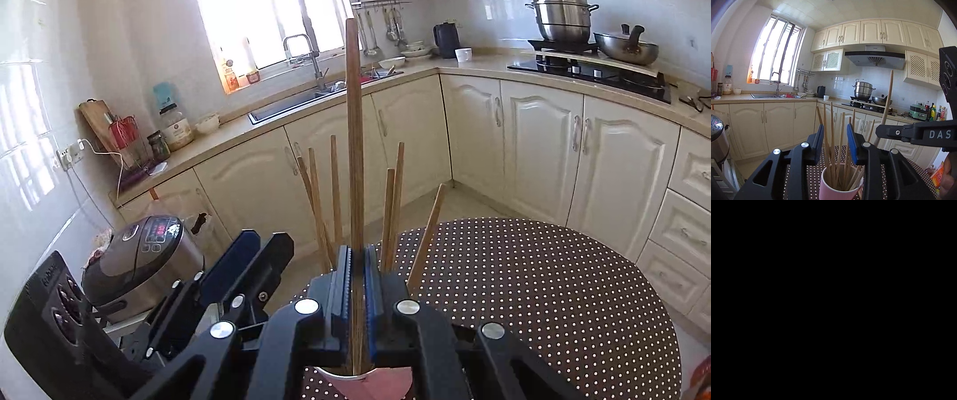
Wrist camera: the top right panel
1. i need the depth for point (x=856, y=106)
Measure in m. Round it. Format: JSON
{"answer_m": 1.26}
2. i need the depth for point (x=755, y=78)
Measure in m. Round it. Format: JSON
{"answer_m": 1.04}
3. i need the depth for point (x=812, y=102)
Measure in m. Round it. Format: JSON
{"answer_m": 1.38}
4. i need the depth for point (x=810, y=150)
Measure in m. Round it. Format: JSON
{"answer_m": 0.08}
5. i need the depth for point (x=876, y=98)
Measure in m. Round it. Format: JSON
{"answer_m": 1.15}
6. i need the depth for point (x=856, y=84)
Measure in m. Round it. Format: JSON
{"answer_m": 1.33}
